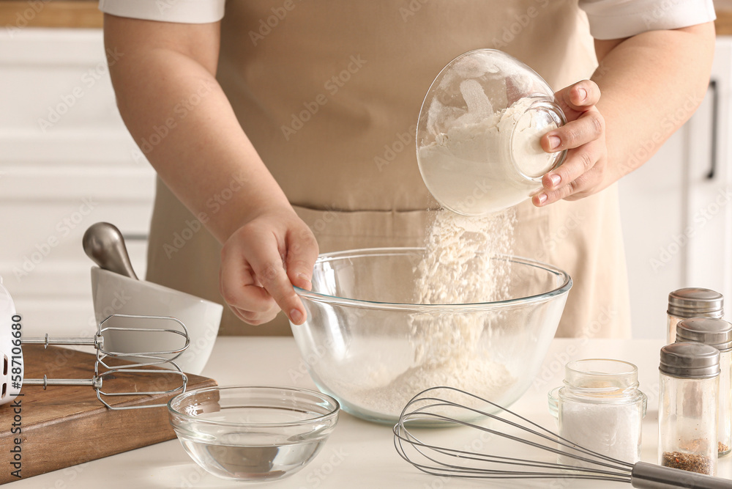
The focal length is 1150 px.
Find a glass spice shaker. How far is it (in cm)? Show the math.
Position in the image: (689, 407)
Opposite edges: (689, 344), (689, 470)
Span in the image = 470 - 344 = 126 px
Real span ≈ 10.0 cm
Depth = focal length · real span / span in the image = 1150 · 10.0 / 126 = 91.3 cm
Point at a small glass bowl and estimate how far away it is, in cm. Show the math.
Position in the image: (252, 429)
Opposite edges: (173, 429), (334, 426)
Span in the image = √((334 - 173)² + (429 - 426)²) = 161 px
Real span ≈ 12.7 cm
Depth = focal length · real span / span in the image = 1150 · 12.7 / 161 = 90.7 cm
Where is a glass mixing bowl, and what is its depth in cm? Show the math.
Position in the image: (412, 336)
Opposite edges: (293, 333), (555, 331)
Span in the image = √((555 - 293)² + (333 - 331)²) = 262 px
Real span ≈ 23.0 cm
Depth = focal length · real span / span in the image = 1150 · 23.0 / 262 = 101.0 cm
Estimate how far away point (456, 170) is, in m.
1.003
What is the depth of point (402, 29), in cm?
136.8
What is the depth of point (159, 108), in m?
1.264
